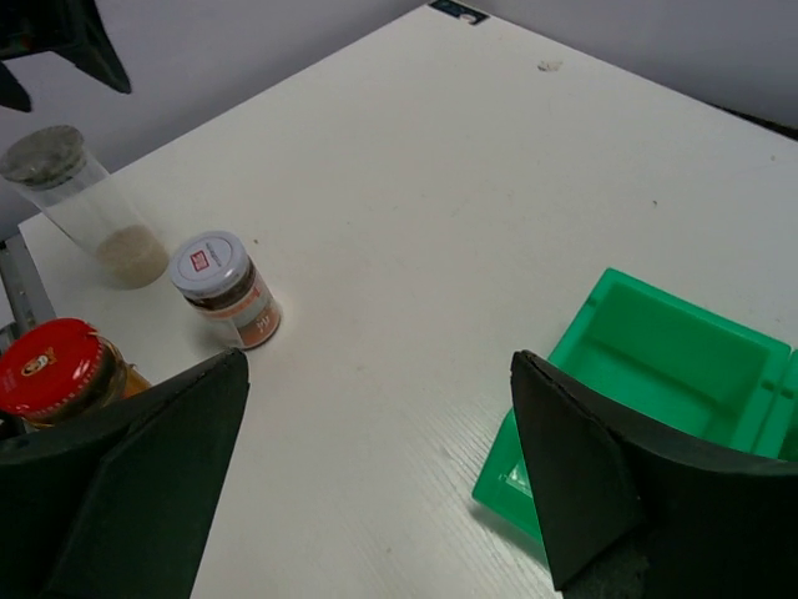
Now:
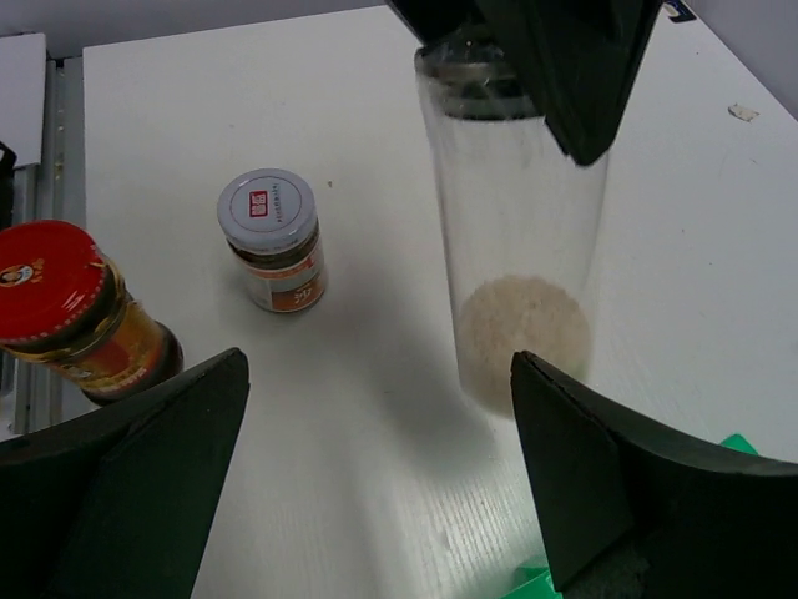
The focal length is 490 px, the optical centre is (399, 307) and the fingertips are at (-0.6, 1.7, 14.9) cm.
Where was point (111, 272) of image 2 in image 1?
[105, 343]
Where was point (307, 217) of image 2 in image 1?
[240, 256]
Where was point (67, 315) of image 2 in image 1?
[80, 380]
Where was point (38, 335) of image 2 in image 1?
[64, 400]
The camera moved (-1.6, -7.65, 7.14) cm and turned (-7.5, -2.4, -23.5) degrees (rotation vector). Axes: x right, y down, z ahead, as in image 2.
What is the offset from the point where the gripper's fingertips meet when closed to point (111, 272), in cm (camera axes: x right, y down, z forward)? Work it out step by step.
Match in image 1: (105, 343)
Lens distortion: small
With the camera's turn undone = (105, 343) rotated by (7.5, 2.4, 23.5) degrees = (151, 165)
Disparity in y = 165 - 272 = -107 px
Pixels from centre = 165 - 307 = -142 px
Depth = (focal length × move down - pixels from centre × move ahead) / disparity = (490 × (-7.65) - (-142) × 7.14) / (-107) = (-3748.5 - (-1013.88)) / (-107) = -2734.62 / (-107) = 25.6 cm
Right of the camera ≈ -15.2 cm
Down from the camera ≈ -1.8 cm
Offset = (right, down, depth) - fingertips = (-15.2, -1.8, 25.6) - (-0.6, 1.7, 14.9) = (-14.6, -3.5, 10.7) cm
Between the fingers? no
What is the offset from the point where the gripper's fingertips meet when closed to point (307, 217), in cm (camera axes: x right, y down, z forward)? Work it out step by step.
Match in image 1: (240, 256)
Lens distortion: small
With the camera's turn undone = (240, 256) rotated by (7.5, 2.4, 23.5) degrees = (305, 136)
Disparity in y = 136 - 217 = -81 px
Pixels from centre = 136 - 307 = -171 px
Depth = (focal length × move down - pixels from centre × move ahead) / disparity = (490 × (-7.65) - (-171) × 7.14) / (-81) = (-3748.5 - (-1220.94)) / (-81) = -2527.56 / (-81) = 31.2 cm
Right of the camera = (x - centre x) × depth / focal length = (307 - 399) × 31.2 / 490 = -5.9 cm
Down from the camera = (y - centre y) × depth / focal length = (217 - 307) × 31.2 / 490 = -5.7 cm
Offset = (right, down, depth) - fingertips = (-5.9, -5.7, 31.2) - (-0.6, 1.7, 14.9) = (-5.3, -7.4, 16.3) cm
Between the fingers? no
